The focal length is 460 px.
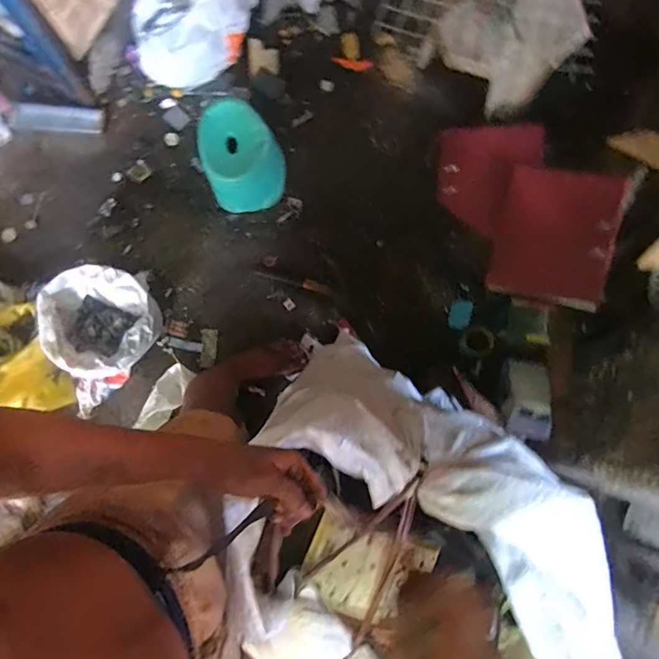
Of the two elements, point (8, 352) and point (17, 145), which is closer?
point (8, 352)

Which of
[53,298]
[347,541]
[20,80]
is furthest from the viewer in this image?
[20,80]

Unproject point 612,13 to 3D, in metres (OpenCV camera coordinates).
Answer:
(0.867, -0.968, 1.418)

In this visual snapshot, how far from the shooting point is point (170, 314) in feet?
4.654

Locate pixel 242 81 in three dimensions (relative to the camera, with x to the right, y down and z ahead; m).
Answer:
(-0.278, -0.797, 1.487)

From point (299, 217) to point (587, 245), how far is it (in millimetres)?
821

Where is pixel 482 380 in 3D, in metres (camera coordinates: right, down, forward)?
(0.427, 0.143, 1.295)

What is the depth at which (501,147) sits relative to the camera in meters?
1.316

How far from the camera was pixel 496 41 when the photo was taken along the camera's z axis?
1.214 m

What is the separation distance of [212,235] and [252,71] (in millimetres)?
544

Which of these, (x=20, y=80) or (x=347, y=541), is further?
(x=20, y=80)

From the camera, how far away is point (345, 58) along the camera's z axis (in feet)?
4.851

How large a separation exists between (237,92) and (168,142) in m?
0.274

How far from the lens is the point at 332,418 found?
27.86 inches

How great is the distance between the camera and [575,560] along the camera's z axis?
2.508 ft

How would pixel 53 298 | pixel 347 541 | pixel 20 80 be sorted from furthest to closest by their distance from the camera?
1. pixel 20 80
2. pixel 53 298
3. pixel 347 541

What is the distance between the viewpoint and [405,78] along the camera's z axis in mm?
1441

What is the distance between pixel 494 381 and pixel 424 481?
25.68 inches

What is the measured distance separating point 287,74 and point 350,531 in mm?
1397

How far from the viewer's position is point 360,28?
1449 mm

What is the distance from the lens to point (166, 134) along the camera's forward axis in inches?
58.01

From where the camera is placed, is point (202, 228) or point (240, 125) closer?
point (240, 125)

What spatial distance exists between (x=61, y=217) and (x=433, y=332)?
3.890 feet
